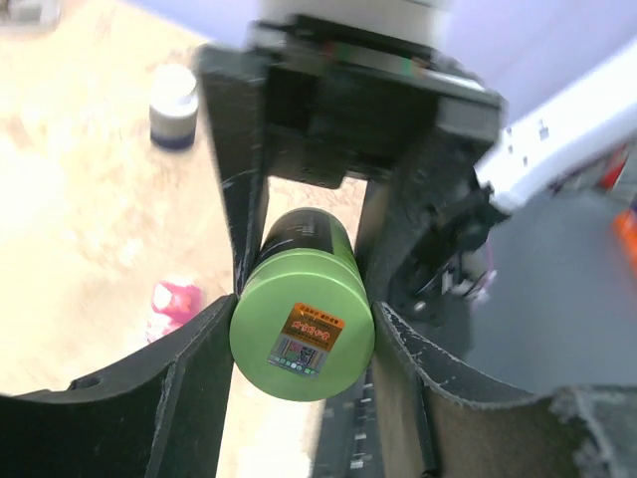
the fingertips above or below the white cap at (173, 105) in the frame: below
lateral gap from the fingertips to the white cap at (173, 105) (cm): left: 15
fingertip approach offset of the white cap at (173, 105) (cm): 29
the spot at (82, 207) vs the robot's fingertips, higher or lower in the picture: higher
